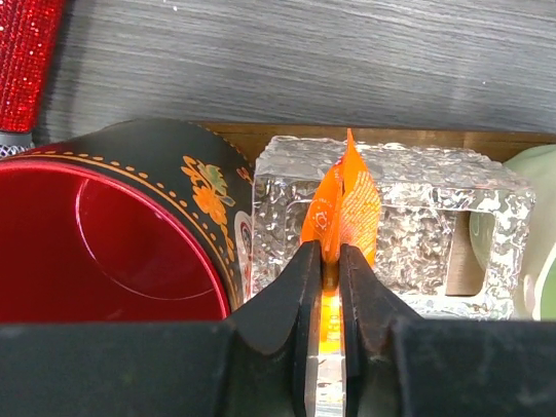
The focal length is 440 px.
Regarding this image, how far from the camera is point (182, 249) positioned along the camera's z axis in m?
0.245

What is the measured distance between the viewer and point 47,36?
22.9cm

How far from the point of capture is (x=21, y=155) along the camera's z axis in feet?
0.434

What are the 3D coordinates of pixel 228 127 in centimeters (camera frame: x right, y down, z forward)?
(-2.4, -4.1, 23.2)

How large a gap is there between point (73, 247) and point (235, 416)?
0.707 feet

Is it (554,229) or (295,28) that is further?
(295,28)

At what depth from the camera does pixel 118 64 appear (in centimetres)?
25.3

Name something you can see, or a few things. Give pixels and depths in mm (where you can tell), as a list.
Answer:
- clear textured holder (412, 218)
- red-lined mug (53, 249): 222 mm
- orange toothpaste tube (344, 202): 137 mm

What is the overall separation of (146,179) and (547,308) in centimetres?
19.3

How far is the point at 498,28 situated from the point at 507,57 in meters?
0.016

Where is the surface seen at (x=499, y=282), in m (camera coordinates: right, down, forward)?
(0.084, 0.028, 0.159)

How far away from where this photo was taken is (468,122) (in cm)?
24.5

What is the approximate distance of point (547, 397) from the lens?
29 mm

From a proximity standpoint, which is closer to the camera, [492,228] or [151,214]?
[492,228]

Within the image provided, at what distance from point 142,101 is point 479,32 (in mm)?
191

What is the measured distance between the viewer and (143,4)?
24.2 cm

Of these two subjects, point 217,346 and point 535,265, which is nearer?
point 217,346

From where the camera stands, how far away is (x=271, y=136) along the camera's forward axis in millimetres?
235
